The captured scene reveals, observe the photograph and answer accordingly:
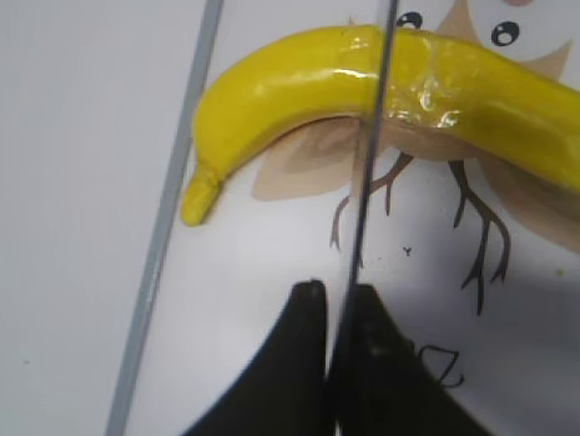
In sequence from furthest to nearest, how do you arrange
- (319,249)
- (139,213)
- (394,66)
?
(139,213), (319,249), (394,66)

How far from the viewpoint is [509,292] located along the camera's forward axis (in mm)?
213

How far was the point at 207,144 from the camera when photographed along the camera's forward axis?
221mm

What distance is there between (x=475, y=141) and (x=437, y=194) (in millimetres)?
30

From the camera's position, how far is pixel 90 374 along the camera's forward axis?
25.3 cm

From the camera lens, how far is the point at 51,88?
0.26 metres

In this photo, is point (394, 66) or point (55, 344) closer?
point (394, 66)

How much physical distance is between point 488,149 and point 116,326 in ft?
0.51

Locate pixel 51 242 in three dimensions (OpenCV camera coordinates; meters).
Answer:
(-0.096, 0.010, 0.257)

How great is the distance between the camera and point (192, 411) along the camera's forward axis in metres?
0.24

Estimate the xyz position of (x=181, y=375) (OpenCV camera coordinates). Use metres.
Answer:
(-0.040, 0.059, 0.239)

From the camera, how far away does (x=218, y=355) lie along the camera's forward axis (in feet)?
0.77

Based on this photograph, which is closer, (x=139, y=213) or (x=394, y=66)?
(x=394, y=66)

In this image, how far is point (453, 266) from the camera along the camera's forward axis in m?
0.22

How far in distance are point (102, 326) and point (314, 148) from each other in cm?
11.0

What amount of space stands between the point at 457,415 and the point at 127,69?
21.1cm

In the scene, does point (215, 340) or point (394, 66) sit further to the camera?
point (215, 340)

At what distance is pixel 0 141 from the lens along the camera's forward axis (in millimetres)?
263

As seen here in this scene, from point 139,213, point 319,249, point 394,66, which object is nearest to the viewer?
point 394,66

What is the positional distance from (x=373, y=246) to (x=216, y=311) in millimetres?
64

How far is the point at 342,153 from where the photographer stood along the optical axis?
0.742 feet

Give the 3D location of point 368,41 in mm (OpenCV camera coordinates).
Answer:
(27, -61, 207)

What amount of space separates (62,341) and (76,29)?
0.417 feet
